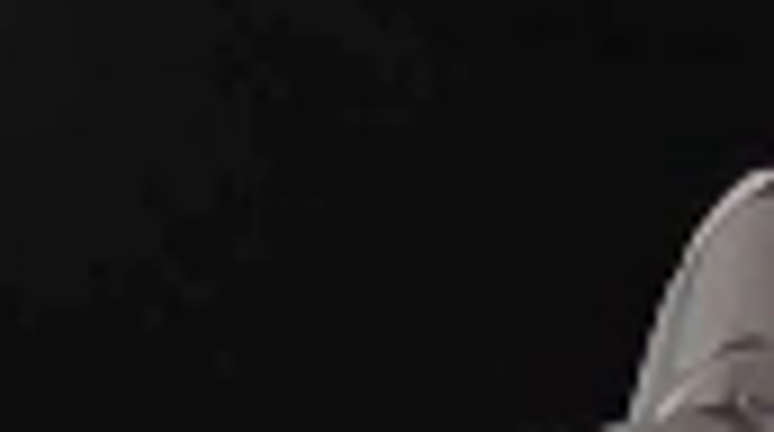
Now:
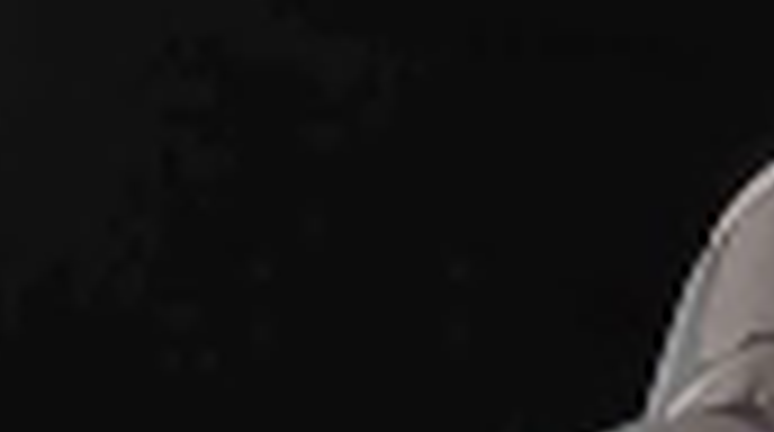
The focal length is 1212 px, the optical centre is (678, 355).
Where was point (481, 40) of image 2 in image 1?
[534, 26]
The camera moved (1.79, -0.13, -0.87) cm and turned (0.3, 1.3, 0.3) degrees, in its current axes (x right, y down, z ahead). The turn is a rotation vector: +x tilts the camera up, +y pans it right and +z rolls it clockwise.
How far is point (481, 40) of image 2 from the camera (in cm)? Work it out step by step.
Match in image 1: (534, 26)
Lens distortion: too large to triangulate
Estimated depth ≈ 79.5 cm
